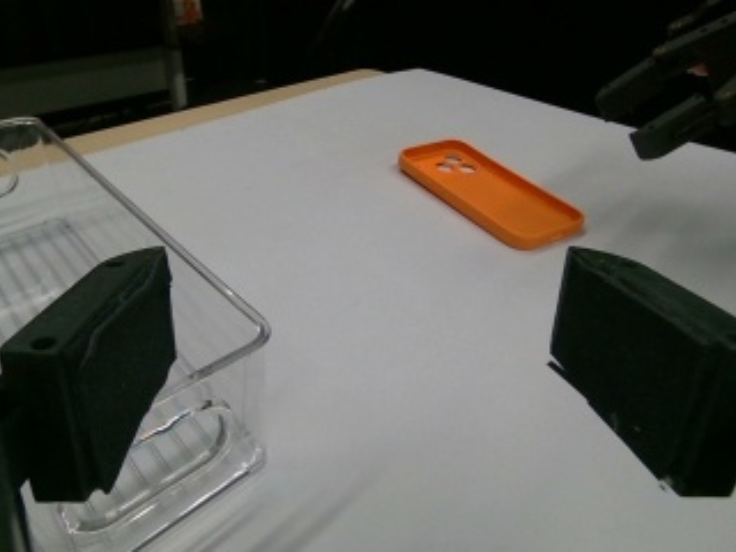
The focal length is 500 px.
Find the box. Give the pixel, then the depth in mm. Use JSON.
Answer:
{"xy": [194, 277], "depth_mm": 196}

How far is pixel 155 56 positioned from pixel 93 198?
1689mm

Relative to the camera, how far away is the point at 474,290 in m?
0.319

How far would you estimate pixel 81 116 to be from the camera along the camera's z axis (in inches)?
73.67

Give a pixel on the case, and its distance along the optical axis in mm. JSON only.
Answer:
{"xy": [491, 194], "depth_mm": 423}

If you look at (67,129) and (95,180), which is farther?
(67,129)

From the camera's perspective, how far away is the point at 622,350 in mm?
85

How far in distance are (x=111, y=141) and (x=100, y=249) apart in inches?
9.22

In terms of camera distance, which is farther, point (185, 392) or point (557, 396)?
point (557, 396)

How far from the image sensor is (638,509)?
211 millimetres

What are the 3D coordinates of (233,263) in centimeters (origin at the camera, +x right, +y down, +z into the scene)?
(-8.7, -0.8, 31.7)

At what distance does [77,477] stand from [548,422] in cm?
22.0

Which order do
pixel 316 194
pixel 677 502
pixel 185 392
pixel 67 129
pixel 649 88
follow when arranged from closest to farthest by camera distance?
1. pixel 185 392
2. pixel 677 502
3. pixel 649 88
4. pixel 316 194
5. pixel 67 129

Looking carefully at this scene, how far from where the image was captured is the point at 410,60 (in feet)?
3.239

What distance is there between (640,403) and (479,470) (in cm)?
14.9

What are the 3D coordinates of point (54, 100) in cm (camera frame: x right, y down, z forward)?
(-99.4, -55.8, 150.5)

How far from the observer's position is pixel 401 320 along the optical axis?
0.289 metres

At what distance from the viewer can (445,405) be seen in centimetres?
24.3

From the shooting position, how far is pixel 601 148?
53.6 cm
